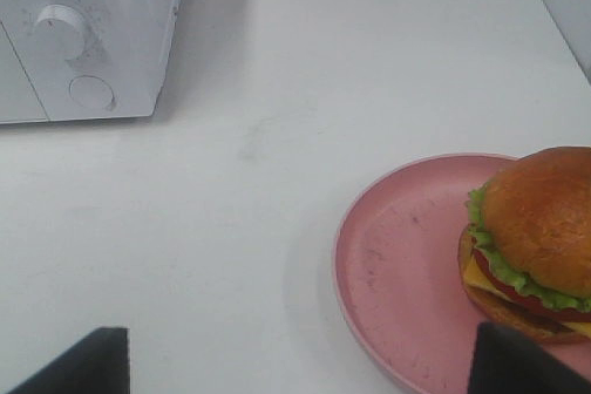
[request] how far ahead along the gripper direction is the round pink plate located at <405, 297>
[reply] 253 mm
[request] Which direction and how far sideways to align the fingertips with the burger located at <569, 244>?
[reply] Right by 144 mm
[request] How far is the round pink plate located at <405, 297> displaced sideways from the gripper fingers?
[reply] Right by 78 mm
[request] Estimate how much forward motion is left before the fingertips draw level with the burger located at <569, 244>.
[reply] 176 mm
